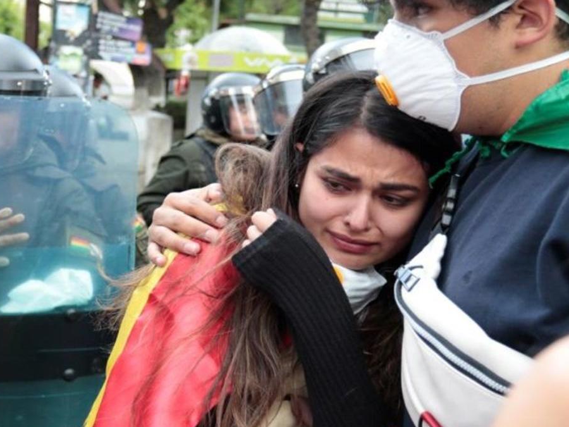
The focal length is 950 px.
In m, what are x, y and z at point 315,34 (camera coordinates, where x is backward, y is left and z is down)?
(-19.20, -0.63, -3.60)

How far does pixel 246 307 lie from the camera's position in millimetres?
2161

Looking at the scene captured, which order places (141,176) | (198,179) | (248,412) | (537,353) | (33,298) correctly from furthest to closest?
1. (141,176)
2. (198,179)
3. (33,298)
4. (248,412)
5. (537,353)

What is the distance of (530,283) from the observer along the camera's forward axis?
1570 millimetres

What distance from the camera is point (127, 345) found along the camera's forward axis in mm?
2204

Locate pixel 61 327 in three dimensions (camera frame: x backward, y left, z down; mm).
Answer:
(-3252, 758, 387)

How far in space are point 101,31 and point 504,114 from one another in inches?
698

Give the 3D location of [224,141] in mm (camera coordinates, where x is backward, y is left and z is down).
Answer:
(-6171, 386, -466)

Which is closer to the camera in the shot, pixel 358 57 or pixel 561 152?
pixel 561 152

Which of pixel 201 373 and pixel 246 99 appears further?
pixel 246 99

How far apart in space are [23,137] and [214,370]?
153cm

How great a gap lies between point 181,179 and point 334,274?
3.92 m

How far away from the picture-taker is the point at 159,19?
24524mm

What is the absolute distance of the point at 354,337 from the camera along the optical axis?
200 centimetres

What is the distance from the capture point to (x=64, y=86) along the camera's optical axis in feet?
18.9

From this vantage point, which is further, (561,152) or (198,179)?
(198,179)

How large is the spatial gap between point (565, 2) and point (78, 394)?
219cm

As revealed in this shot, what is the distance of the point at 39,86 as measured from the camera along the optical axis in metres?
4.03

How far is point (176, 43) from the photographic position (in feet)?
117

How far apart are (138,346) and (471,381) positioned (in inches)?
35.0

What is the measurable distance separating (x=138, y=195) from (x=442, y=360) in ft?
15.8

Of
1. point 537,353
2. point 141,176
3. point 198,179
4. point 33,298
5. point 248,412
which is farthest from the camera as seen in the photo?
point 141,176

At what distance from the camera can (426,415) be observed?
1.69m
